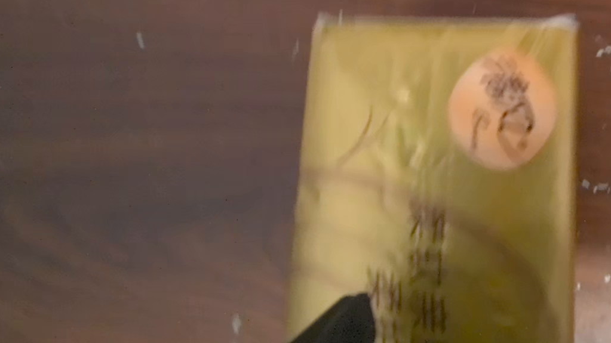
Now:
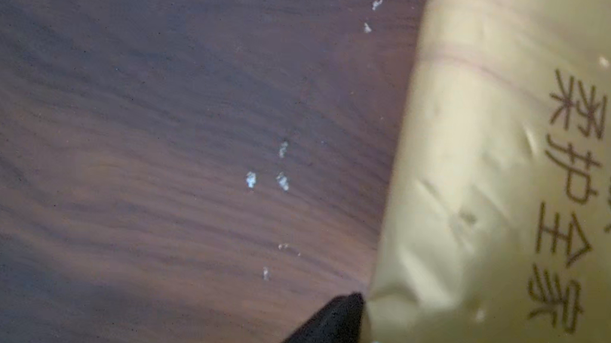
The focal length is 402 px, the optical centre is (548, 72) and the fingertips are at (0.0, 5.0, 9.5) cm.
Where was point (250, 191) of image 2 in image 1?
out of view
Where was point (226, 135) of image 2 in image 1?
[192, 320]
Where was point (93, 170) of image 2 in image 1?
out of view
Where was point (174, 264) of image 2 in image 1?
out of view
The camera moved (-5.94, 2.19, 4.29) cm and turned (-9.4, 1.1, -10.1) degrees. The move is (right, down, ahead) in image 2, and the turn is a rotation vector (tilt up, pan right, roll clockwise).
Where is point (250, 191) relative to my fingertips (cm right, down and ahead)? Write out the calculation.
Same point in image 1: out of view, so can't triangulate
Depth ≈ 14.0 cm
Right of the camera ≈ -10.4 cm
Down from the camera ≈ 3.8 cm
From the fingertips = (right, down, depth) - fingertips = (-10.4, 3.8, 14.0) - (0.0, 5.0, 9.5) = (-10.4, -1.2, 4.5) cm
Between the fingers? no
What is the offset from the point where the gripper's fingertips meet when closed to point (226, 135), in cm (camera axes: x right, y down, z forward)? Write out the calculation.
Same point in image 1: (192, 320)
Lens distortion: small
With the camera's turn undone = (192, 320) rotated by (9.4, -1.1, 10.1) degrees = (173, 179)
Parallax in x = 173 - 226 = -53 px
Pixels from centre = 173 - 548 = -375 px
Depth = (focal length * move right - pixels from centre * move ahead) / parallax = (402 * (-5.94) - (-375) * 4.29) / (-53) = (-2387.88 - (-1608.75)) / (-53) = -779.13 / (-53) = 14.7 cm
Right of the camera ≈ -11.8 cm
Down from the camera ≈ 2.1 cm
From the fingertips = (right, down, depth) - fingertips = (-11.8, 2.1, 14.7) - (0.0, 5.0, 9.5) = (-11.8, -2.9, 5.2) cm
Between the fingers? no
